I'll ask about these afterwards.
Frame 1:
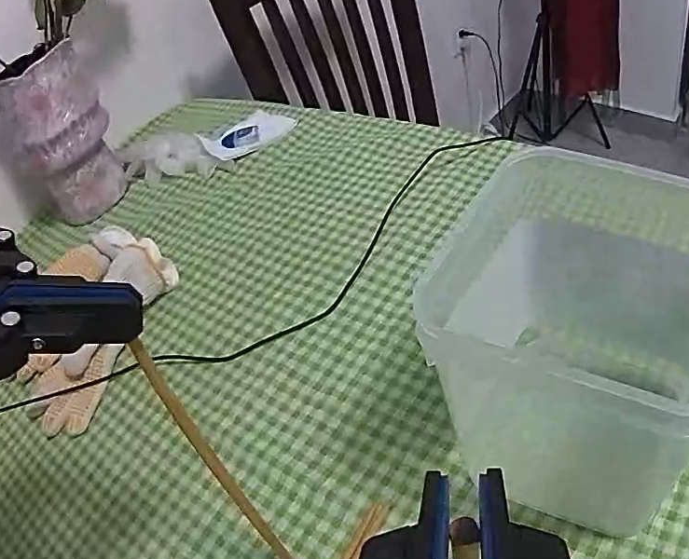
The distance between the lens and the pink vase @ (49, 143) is 65 cm.
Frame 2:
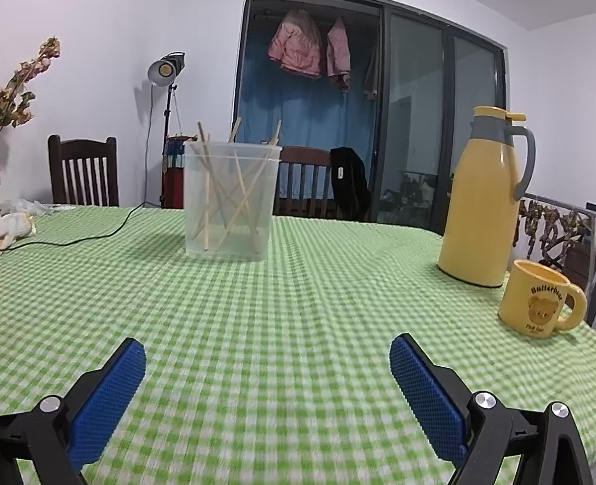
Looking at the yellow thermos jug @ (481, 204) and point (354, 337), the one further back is the yellow thermos jug @ (481, 204).
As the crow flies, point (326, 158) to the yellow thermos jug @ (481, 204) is 94 cm.
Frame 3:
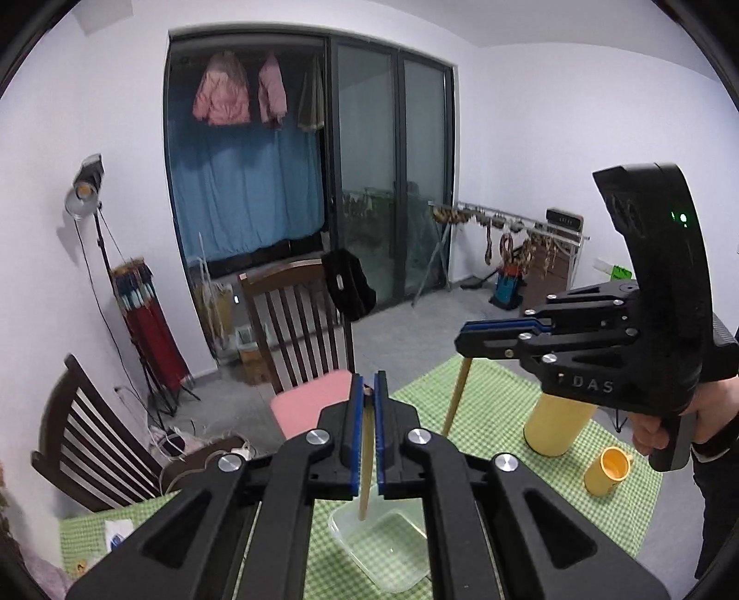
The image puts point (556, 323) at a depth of 15 cm.
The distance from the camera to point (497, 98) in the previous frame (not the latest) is 218 cm.
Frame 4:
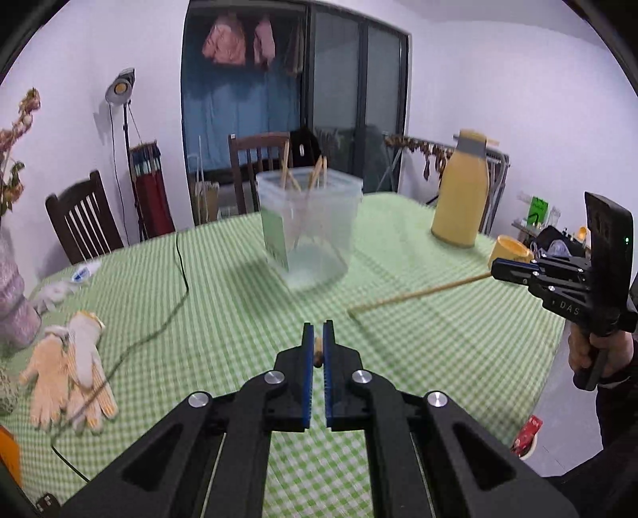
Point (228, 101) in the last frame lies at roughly 242 cm from the camera.
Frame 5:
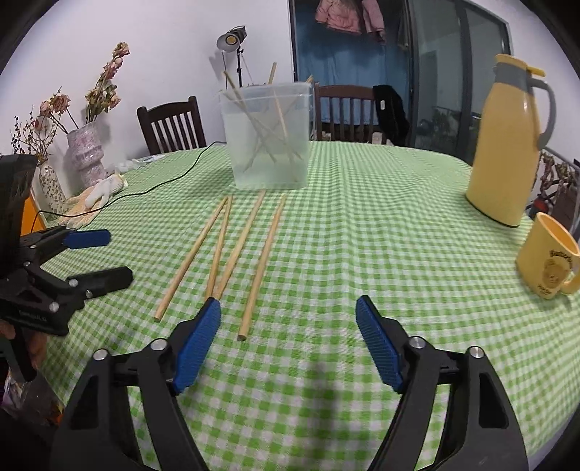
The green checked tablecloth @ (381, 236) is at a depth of 25 cm.
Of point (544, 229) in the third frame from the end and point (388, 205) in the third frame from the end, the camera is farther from point (388, 205) in the third frame from the end.
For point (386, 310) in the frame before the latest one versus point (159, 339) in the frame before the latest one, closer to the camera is point (159, 339) in the frame before the latest one.
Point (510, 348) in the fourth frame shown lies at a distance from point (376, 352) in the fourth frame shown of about 25 cm.
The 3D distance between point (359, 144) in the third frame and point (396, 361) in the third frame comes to 163 cm.
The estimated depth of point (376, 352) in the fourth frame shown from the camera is 32 cm.
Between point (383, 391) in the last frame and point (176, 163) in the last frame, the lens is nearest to point (383, 391) in the last frame.
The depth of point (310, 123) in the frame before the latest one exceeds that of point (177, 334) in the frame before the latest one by 164 cm.
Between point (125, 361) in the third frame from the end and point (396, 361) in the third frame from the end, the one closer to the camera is point (125, 361) in the third frame from the end.
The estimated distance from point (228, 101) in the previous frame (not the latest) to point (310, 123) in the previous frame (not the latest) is 139 cm.
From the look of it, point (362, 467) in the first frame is 39 cm from the camera.
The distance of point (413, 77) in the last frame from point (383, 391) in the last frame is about 232 cm.
